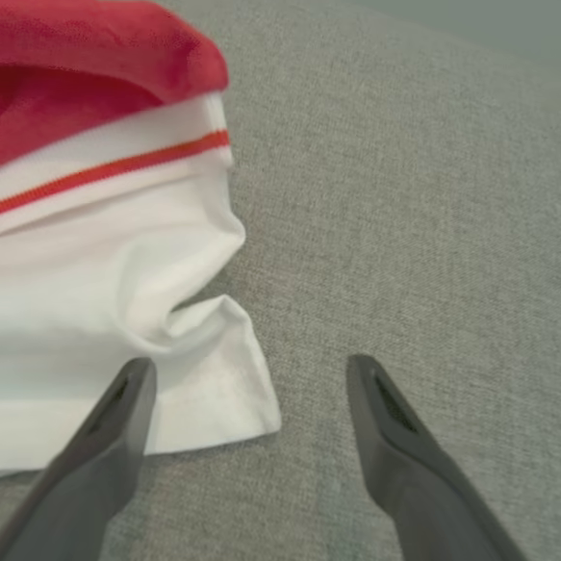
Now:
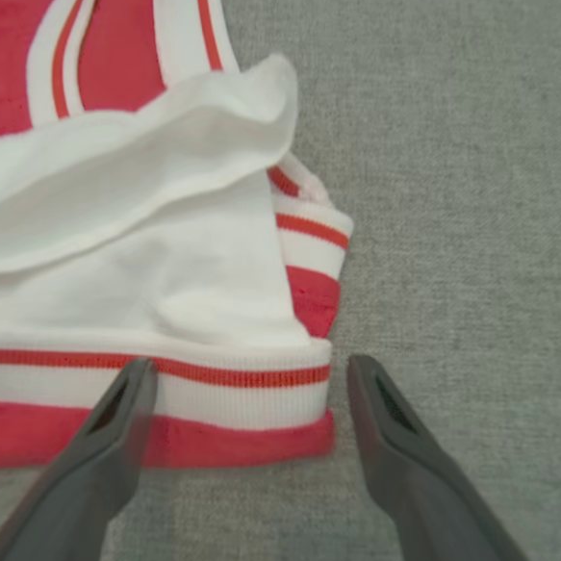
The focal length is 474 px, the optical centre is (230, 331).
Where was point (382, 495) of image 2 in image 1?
on the gripper
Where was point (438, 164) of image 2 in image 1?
out of view
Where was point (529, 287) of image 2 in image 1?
out of view
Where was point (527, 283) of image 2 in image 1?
out of view
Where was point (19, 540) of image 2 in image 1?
on the gripper
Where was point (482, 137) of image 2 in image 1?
out of view
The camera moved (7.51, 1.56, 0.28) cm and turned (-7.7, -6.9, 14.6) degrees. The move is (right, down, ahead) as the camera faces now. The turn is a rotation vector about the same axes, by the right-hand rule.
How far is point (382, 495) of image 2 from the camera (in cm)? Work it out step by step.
Match in image 1: it moves with the camera, so can't triangulate
Depth by eye ≈ 8.3 cm
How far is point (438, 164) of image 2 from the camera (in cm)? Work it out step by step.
Match in image 1: out of view, so can't triangulate
Depth by eye ≈ 13.1 cm
